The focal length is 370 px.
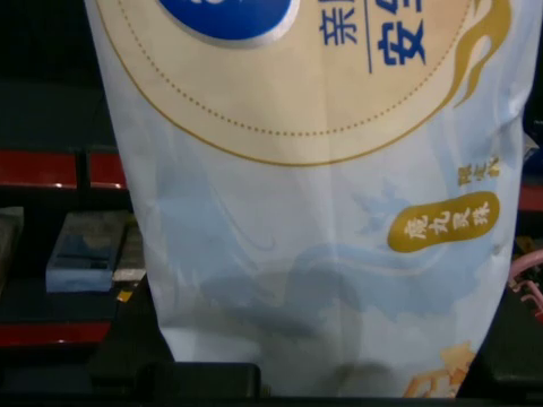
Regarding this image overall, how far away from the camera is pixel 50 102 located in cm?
47.3

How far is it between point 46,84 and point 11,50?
10.6 centimetres

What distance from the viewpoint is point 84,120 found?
45.7 cm

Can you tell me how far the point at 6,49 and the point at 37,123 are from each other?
199 mm

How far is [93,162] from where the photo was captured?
0.422 m

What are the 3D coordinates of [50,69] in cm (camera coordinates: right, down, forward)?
(-31.2, -18.9, 52.6)

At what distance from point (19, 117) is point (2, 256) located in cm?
41.1

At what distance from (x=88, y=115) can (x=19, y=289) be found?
45.5cm

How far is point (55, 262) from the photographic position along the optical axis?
72.7 centimetres

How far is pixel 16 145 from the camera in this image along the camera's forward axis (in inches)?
15.95

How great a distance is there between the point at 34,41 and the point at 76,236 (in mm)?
385

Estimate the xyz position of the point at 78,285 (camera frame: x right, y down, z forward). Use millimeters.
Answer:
(-378, 161, 731)

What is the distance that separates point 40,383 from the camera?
3.172 ft

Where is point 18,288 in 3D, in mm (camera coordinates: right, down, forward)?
(-488, 165, 721)

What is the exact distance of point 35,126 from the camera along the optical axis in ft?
1.423

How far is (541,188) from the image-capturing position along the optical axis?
0.568m

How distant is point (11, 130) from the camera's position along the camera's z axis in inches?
16.58
